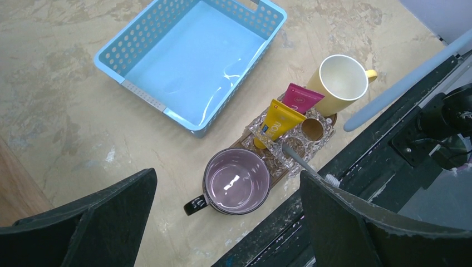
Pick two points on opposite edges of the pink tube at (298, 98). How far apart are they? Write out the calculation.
Actual size ≈ 4.1 cm
Opposite edges: (285, 92), (313, 105)
Size in pixels = √((313 − 285)² + (105 − 92)²) = 31 px
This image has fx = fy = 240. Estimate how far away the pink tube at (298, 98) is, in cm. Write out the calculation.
Distance = focal length × actual size ÷ size in pixels = 240 × 4.1 ÷ 31 = 31.7 cm
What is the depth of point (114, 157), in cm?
41.3
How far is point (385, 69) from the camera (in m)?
0.55
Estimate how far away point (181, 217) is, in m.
0.40
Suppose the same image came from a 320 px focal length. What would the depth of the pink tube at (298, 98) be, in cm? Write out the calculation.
Distance = focal length × actual size ÷ size in pixels = 320 × 4.1 ÷ 31 = 42.3 cm
